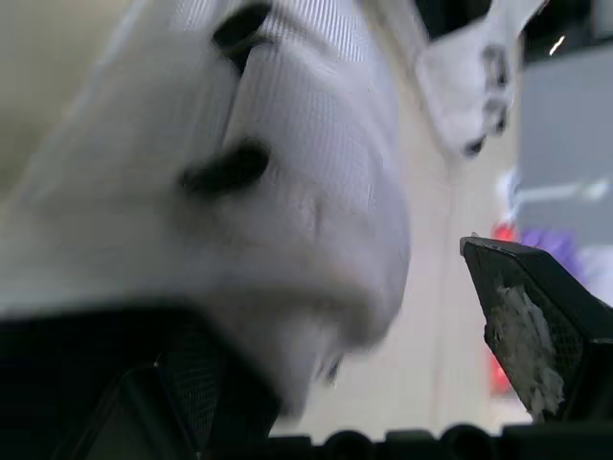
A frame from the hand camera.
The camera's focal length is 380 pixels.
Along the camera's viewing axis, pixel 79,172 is 0.09 m out.
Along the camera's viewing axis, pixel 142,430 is 0.07 m out.
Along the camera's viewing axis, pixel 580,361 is 0.06 m out.
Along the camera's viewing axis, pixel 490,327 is 0.09 m out.
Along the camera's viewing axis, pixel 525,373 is 0.07 m out.
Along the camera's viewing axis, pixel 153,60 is 0.10 m out.
